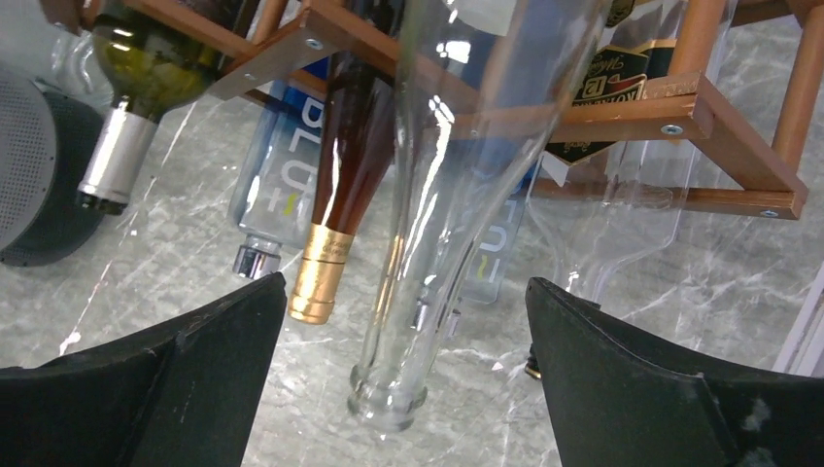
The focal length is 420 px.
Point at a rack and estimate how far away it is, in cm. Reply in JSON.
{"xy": [682, 111], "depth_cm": 15.1}
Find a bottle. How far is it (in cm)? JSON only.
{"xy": [158, 65], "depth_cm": 27.2}
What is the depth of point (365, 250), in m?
0.406
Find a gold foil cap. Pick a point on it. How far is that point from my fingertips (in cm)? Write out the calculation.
Where the fingertips would meet: at (403, 284), depth ≈ 14.9 cm
Gold foil cap: at (310, 305), depth ≈ 26.4 cm
Ahead = object depth - fingertip depth = 26.4 - 14.9 = 11.5 cm
Right of the fingertips ≈ -6.3 cm
Down from the fingertips ≈ 2.8 cm
Distance = √(ahead² + right² + down²) = √(11.5² + (-6.3)² + 2.8²) = 13.4 cm
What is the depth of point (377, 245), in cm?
40.5
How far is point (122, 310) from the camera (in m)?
0.437
